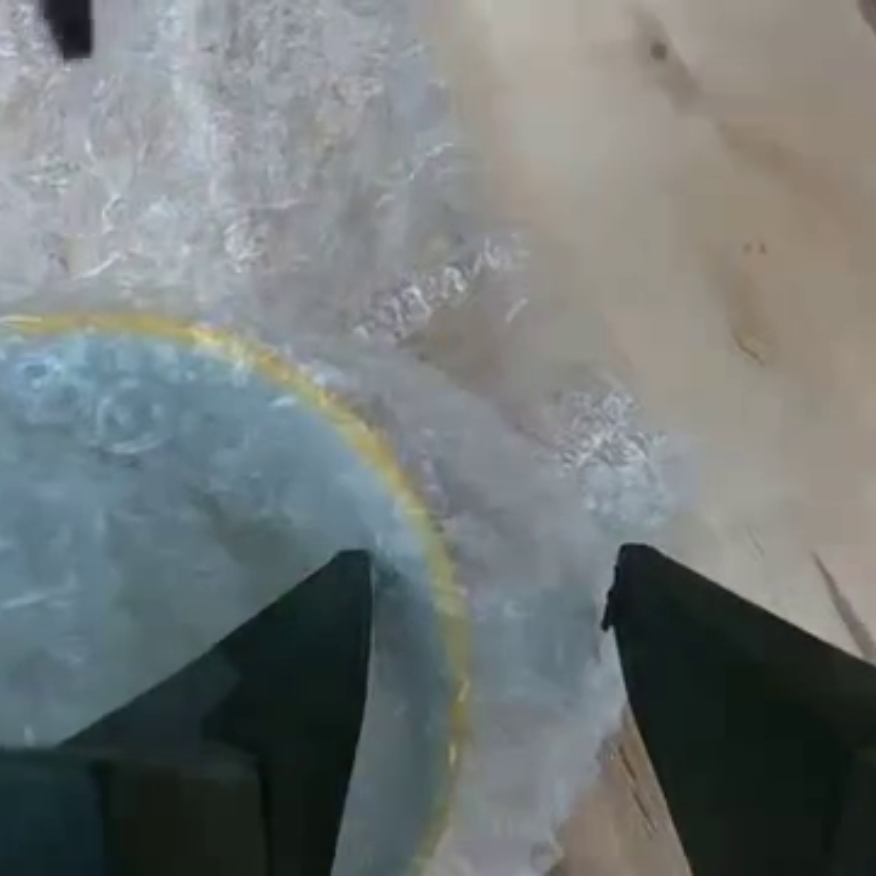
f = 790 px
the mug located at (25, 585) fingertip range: 2.7 inches
